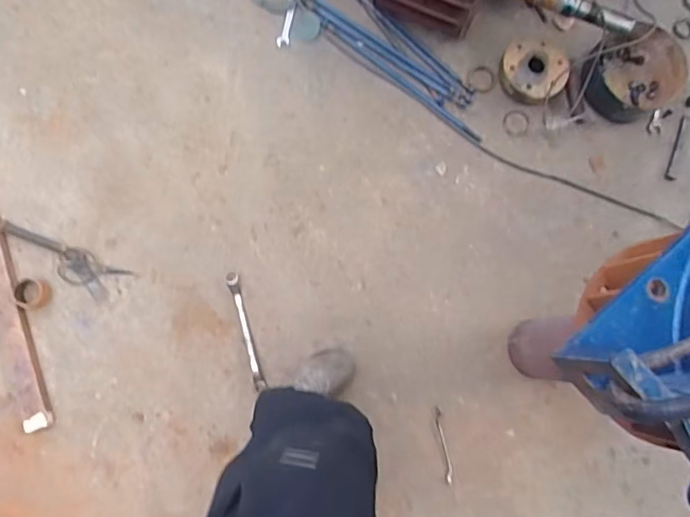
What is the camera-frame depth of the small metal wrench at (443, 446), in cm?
135.7
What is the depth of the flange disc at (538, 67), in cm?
147.3
